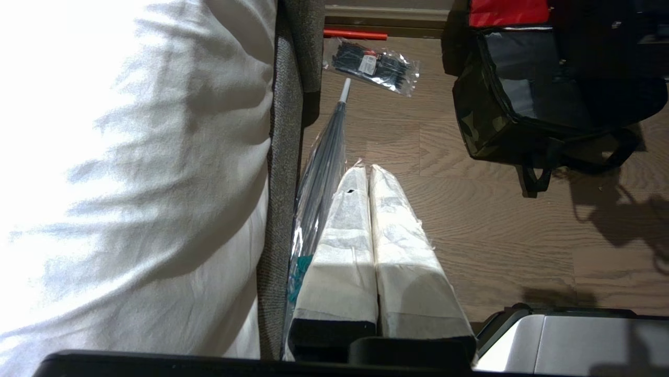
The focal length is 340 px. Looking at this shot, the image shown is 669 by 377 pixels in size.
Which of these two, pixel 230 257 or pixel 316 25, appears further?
pixel 316 25

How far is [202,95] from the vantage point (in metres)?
0.24

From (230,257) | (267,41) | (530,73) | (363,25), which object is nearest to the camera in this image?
(230,257)

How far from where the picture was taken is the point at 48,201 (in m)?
0.15

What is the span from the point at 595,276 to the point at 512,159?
287 mm

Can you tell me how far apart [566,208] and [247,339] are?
725 millimetres

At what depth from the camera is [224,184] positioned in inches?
10.55

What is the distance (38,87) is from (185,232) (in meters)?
0.10

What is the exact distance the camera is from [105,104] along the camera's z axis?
0.18 metres

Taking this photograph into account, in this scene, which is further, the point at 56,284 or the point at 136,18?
the point at 136,18

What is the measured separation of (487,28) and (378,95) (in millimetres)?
263

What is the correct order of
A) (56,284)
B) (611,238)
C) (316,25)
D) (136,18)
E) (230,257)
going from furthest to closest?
(611,238), (316,25), (230,257), (136,18), (56,284)

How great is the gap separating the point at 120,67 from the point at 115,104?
0.072 ft

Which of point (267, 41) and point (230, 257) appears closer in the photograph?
point (230, 257)

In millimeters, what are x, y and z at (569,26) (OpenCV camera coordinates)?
(435, -310, 613)

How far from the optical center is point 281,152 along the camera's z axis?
18.55 inches

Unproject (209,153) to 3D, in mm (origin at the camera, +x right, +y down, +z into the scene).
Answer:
(-90, -31, 248)

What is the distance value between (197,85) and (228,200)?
0.295 ft

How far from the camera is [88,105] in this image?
0.17 m

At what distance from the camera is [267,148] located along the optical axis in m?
0.40

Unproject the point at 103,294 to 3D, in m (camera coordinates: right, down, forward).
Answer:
(-0.112, 0.048, 0.166)

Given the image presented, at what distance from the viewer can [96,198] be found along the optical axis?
0.17m

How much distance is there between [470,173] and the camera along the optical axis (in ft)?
2.47
